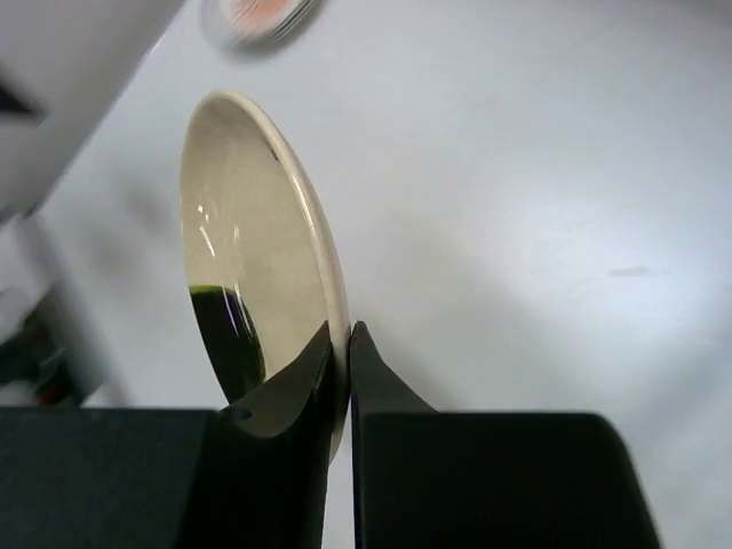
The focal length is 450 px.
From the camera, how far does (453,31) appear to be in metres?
0.475

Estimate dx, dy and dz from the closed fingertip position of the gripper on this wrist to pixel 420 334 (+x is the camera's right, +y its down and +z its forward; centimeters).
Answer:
(5.7, 3.3, 27.2)

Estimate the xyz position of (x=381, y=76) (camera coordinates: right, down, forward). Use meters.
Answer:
(0.017, -0.231, 0.501)

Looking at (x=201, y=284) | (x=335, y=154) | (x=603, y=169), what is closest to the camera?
(x=201, y=284)

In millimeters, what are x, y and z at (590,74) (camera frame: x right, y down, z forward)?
(205, -189, 405)

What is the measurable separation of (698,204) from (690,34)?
5.98 inches

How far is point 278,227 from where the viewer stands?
193 mm

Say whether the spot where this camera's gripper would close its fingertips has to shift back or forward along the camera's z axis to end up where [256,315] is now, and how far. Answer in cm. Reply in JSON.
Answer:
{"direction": "forward", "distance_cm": 7.2}

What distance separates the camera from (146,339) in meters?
0.567

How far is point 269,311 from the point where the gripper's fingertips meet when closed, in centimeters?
7.4

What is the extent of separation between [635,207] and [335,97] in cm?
33.8

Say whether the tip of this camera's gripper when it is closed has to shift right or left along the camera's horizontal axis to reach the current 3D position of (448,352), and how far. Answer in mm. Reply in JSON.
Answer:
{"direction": "right", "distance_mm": 81}

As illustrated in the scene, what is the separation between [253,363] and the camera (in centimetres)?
22.3

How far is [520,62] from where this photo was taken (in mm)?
436

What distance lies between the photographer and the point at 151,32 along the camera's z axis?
72.4 cm

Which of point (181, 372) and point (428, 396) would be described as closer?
point (428, 396)

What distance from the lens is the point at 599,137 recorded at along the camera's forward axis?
390mm

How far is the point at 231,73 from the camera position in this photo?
605mm

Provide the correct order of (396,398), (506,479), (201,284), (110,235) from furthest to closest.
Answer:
(110,235), (201,284), (396,398), (506,479)

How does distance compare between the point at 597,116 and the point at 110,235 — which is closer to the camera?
the point at 597,116

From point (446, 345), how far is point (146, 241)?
435 mm

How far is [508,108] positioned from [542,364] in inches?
9.61

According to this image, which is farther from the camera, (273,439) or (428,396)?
(428,396)

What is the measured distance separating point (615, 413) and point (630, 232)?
146 millimetres

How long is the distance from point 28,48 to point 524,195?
74.0 centimetres

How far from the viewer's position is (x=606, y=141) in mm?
388

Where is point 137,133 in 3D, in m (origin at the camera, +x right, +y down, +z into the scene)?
(-0.342, -0.222, 0.665)
